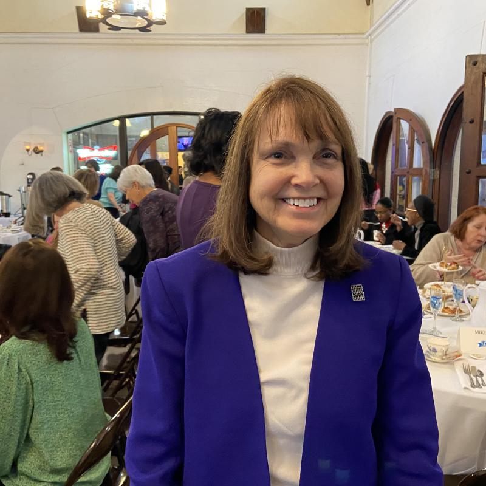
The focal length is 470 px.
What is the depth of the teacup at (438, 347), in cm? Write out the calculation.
Opposite edges: (437, 336), (437, 361)
Actual size ≈ 9.5 cm
Size in the image = 361 − 336 = 25 px
Distance = focal length × actual size / size in the image = 470 × 9.5 / 25 = 178.6 cm
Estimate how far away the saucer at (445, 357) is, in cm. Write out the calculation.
Opposite edges: (424, 355), (461, 355)
Actual size ≈ 13.9 cm
Size in the image = 461 − 424 = 37 px
Distance = focal length × actual size / size in the image = 470 × 13.9 / 37 = 176.6 cm
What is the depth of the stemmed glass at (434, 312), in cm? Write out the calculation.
Opposite edges: (434, 289), (432, 335)
Actual size ≈ 20.4 cm
Size in the image = √((434 − 432)² + (335 − 289)²) = 46 px
Distance = focal length × actual size / size in the image = 470 × 20.4 / 46 = 208.4 cm
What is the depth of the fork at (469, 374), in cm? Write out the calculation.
Opposite edges: (468, 363), (471, 387)
Actual size ≈ 8.8 cm
Size in the image = √((471 − 468)² + (387 − 363)²) = 24 px
Distance = focal length × actual size / size in the image = 470 × 8.8 / 24 = 172.3 cm
